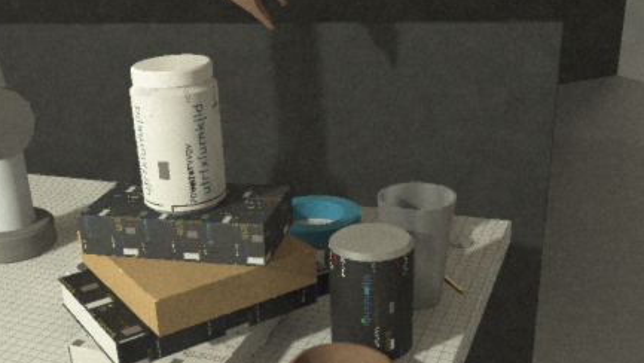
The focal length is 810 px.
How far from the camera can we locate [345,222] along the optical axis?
96.9 cm

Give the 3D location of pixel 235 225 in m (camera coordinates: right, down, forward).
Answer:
(-0.074, 0.038, 0.693)

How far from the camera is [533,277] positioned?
1.417m

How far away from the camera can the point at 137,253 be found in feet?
2.379

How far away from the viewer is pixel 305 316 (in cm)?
81.0

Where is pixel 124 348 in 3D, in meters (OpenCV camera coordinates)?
(-0.166, 0.140, 0.661)

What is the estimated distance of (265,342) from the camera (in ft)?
2.503

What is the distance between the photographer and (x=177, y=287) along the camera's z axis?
0.670 meters

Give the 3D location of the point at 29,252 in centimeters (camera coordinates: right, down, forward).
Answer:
(-35.5, 8.4, 94.7)

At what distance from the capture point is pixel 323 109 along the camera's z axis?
143.9 centimetres

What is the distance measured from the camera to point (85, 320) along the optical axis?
72.8cm

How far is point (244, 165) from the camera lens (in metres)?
1.531
